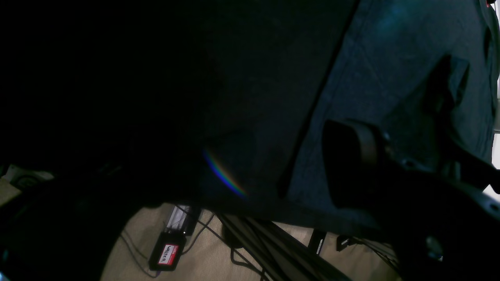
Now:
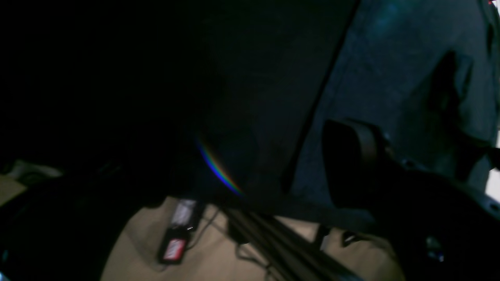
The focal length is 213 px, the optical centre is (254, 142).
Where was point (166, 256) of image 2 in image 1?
[160, 261]
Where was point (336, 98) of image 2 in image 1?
[333, 102]
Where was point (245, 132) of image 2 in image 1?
[241, 136]
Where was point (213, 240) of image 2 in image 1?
[208, 244]
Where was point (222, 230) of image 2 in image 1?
[218, 234]
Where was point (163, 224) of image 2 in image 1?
[158, 228]
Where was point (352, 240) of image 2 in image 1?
[348, 243]
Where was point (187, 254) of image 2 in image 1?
[182, 259]
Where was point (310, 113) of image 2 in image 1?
[307, 117]
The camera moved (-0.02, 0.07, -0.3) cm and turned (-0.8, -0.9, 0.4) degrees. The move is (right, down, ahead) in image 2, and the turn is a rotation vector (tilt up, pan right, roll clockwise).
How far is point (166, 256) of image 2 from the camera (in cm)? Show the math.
Match in image 1: (160, 261)
Lens distortion: small
Without the rotation = (160, 261) rotated by (0.8, 0.9, -0.4) degrees = (165, 257)
Shift in x = 165 − 166 = -1 px, too small to triangulate
Estimated depth ≈ 76.3 cm
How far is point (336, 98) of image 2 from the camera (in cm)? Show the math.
Match in image 1: (333, 102)
Lens distortion: small
Without the rotation = (333, 102) rotated by (0.8, 0.9, -0.4) degrees = (337, 98)
Shift in x = 337 − 336 = 1 px, too small to triangulate
Estimated depth ≈ 19.0 cm
